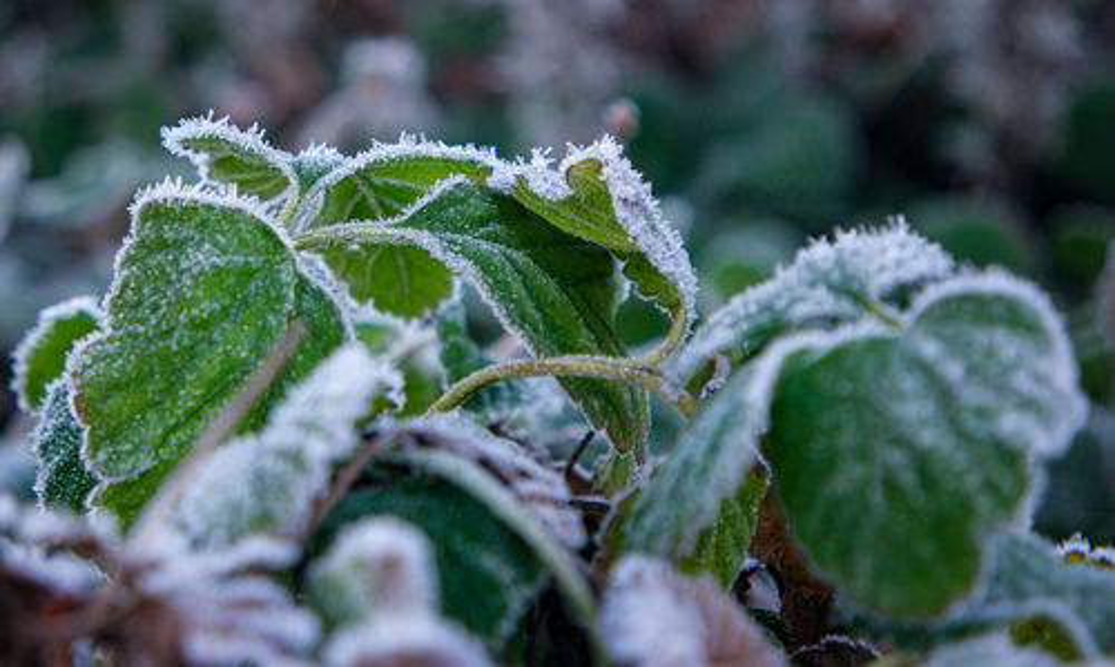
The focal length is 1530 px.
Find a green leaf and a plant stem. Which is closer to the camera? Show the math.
Green leaf: pixel (919, 440), depth ≈ 17.0 cm
Plant stem: pixel (567, 371), depth ≈ 20.3 cm
Depths: 17.0 < 20.3
Answer: green leaf
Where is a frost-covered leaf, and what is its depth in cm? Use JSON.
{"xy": [527, 286], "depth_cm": 21.4}
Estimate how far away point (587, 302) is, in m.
0.222
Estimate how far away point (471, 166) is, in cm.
21.3
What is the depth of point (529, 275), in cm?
21.6
